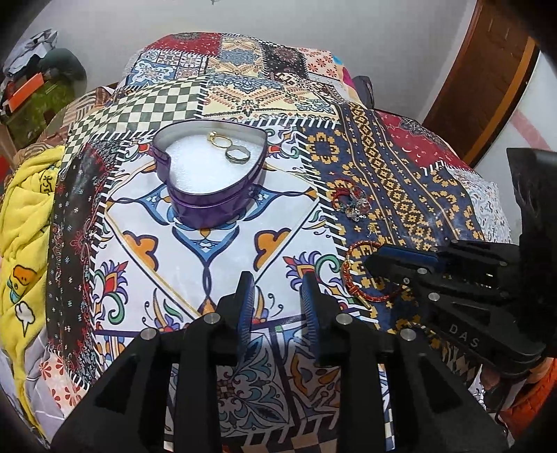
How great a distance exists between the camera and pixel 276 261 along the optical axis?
0.476 ft

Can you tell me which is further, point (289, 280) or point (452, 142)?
point (452, 142)

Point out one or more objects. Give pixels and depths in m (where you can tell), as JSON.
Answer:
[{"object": "silver ring", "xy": [238, 154]}, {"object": "yellow blanket", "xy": [24, 216]}, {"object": "purple heart-shaped tin", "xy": [209, 206], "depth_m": 0.132}, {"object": "gold ring", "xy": [218, 138]}, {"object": "brown door", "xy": [487, 73]}]

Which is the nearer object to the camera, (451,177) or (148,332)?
(148,332)

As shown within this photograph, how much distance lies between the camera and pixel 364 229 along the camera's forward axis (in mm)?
180

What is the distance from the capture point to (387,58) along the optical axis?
1.156 metres

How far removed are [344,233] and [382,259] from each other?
0.134ft

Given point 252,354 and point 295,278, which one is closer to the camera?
point 252,354

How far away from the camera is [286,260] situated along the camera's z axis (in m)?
0.147

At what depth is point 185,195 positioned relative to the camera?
123 millimetres

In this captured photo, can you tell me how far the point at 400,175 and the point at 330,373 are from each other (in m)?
0.234

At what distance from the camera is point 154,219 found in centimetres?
14.1

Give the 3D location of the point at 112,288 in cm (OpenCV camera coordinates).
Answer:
(-11.0, 4.2, 10.5)

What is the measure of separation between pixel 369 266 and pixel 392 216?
0.085 metres

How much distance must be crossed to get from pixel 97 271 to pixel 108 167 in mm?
120

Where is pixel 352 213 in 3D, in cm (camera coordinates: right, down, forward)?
(6.6, -1.0, 18.7)

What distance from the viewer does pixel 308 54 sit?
0.590 meters

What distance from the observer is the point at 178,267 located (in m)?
0.121
